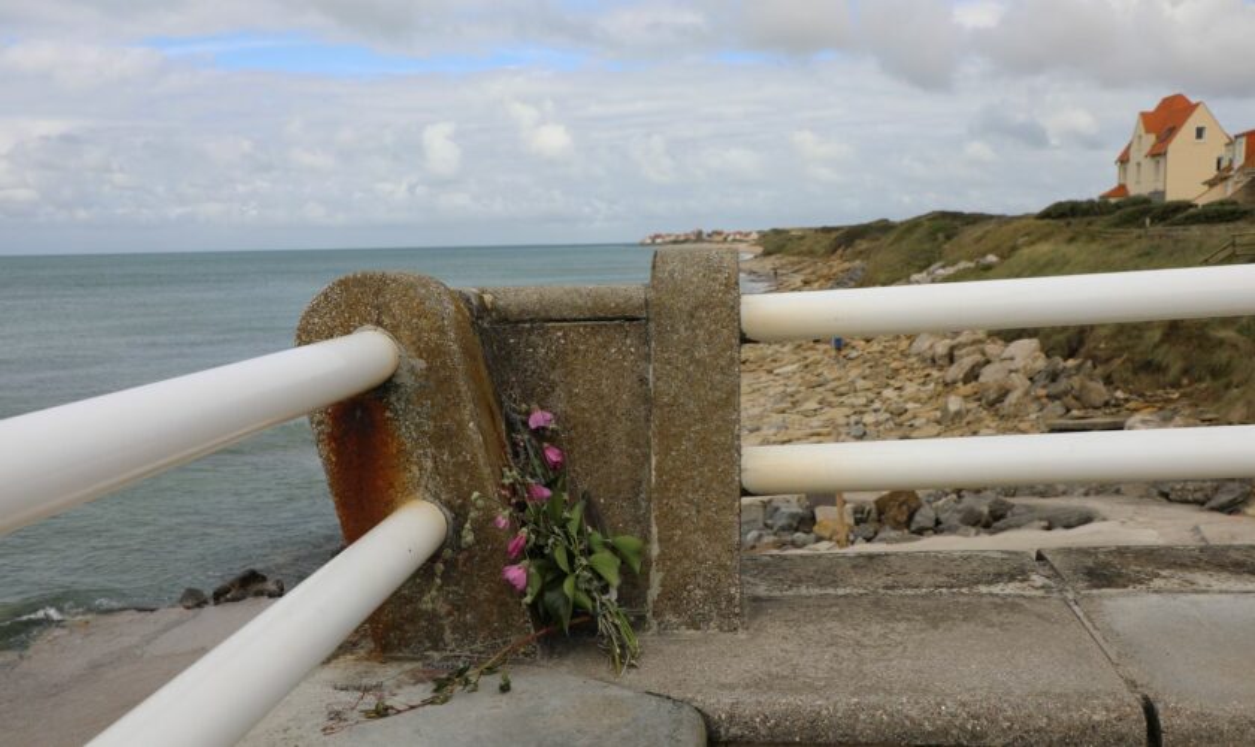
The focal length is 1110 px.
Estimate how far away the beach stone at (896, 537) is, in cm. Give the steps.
Opposite edges: (874, 536), (921, 538)
True size ≈ 37.0 cm
Size in pixels = √((921 − 874)² + (538 − 536)²) = 47 px
Distance from the camera = focal length × true size / size in pixels = 1110 × 37.0 / 47 = 873.8 cm
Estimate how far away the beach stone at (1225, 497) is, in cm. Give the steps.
Opposite edges: (1210, 497), (1254, 497)
True size ≈ 31.1 cm
Size in pixels = 1254 − 1210 = 44 px
Distance from the camera = focal length × true size / size in pixels = 1110 × 31.1 / 44 = 784.6 cm
